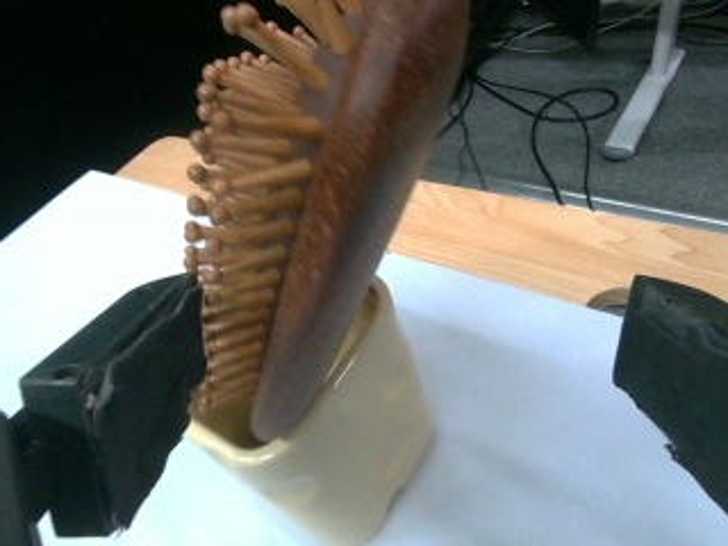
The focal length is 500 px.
What is the depth value of the bristles located at column 246, row 228?
(a) 11.1 centimetres (b) 19.1 centimetres
-> (a) 11.1 centimetres
Report the depth value at point column 654, row 406.
(a) 35.2 centimetres (b) 17.2 centimetres (c) 4.1 centimetres (d) 8.4 centimetres
-> (d) 8.4 centimetres
Report the depth value at point column 485, row 487.
(a) 41.8 centimetres (b) 22.7 centimetres
-> (b) 22.7 centimetres
